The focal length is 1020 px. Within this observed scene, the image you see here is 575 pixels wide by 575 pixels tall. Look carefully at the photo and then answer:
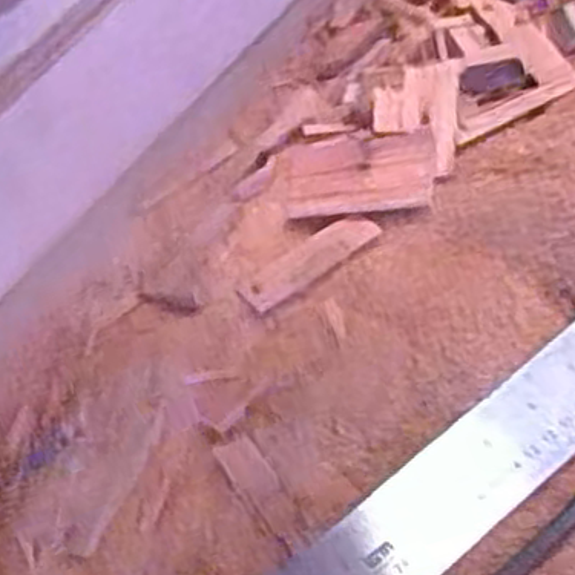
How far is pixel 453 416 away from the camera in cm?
41.0

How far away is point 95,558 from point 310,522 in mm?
85

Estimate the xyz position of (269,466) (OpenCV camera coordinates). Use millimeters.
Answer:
(-7, 71, 402)

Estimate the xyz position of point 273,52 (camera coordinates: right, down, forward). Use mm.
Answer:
(-9, -131, 602)

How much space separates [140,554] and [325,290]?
0.484ft

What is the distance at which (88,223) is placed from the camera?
1.671ft

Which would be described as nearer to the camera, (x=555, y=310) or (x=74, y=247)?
(x=555, y=310)

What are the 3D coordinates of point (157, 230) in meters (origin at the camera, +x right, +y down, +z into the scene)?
(-0.065, -0.028, 0.515)

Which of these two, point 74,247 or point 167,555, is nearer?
point 167,555

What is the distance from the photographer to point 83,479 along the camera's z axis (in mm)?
410

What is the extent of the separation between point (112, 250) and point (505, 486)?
0.228 metres

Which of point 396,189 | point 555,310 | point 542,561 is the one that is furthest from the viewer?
point 396,189

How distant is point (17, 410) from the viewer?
1.467 ft

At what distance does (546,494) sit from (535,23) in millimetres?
279

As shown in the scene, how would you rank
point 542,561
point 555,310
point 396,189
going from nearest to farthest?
point 542,561
point 555,310
point 396,189

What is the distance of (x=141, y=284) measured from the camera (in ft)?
1.609

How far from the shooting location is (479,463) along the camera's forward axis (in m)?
0.392

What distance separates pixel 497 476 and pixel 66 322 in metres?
0.215

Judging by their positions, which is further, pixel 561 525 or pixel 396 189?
pixel 396 189

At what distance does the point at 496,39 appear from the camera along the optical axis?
1.841 feet

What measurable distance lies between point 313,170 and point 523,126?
101mm

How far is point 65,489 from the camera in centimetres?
40.6

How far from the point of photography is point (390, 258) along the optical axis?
0.469m
